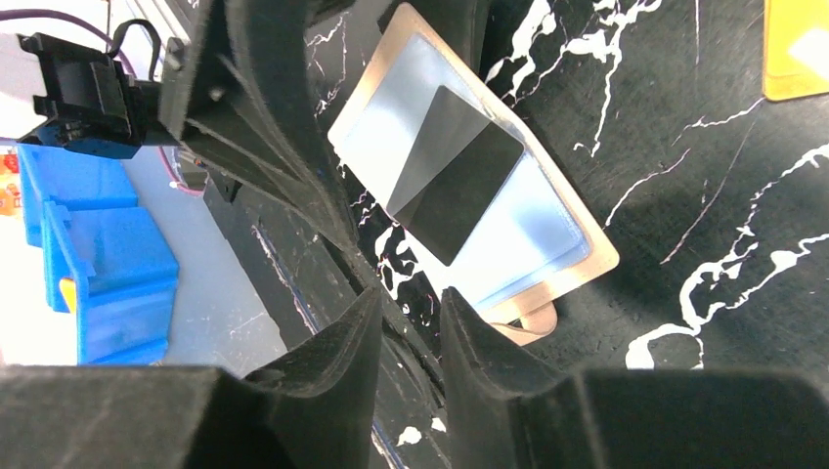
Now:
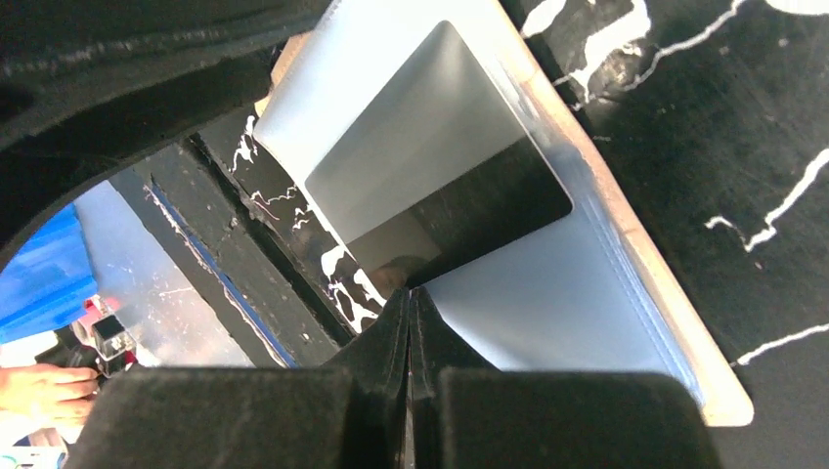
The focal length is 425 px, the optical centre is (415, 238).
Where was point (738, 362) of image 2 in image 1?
[605, 225]
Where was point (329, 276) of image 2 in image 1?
[379, 255]
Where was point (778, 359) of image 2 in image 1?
[620, 213]
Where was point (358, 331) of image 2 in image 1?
[394, 299]
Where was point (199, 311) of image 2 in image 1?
[264, 335]
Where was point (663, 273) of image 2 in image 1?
[560, 179]
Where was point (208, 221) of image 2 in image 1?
[294, 244]
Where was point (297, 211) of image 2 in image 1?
[364, 210]
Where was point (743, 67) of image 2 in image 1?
[570, 75]
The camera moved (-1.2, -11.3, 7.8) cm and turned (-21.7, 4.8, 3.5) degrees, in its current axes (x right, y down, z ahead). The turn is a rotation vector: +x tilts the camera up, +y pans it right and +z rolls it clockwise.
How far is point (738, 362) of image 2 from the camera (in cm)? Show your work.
Same point in image 1: (605, 225)
Lens distortion: small
Corrected for the turn = (605, 225) rotated by (21.7, -4.8, -3.5) degrees = (572, 45)
Shift in y = 45 - 362 = -317 px
Pixels from centre = 45 - 238 = -193 px
Depth = (focal length * move down - pixels from centre * move ahead) / shift = (425 * (-11.3) - (-193) * 7.8) / (-317) = (-4802.5 - (-1505.4)) / (-317) = -3297.1 / (-317) = 10.4 cm
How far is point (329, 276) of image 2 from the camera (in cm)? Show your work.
Same point in image 1: (379, 255)
Lens distortion: small
Corrected for the turn = (379, 255) rotated by (21.7, -4.8, -3.5) degrees = (335, 91)
Shift in y = 91 - 276 = -185 px
Pixels from centre = 91 - 238 = -147 px
Depth = (focal length * move down - pixels from centre * move ahead) / shift = (425 * (-11.3) - (-147) * 7.8) / (-185) = (-4802.5 - (-1146.6)) / (-185) = -3655.9 / (-185) = 19.8 cm
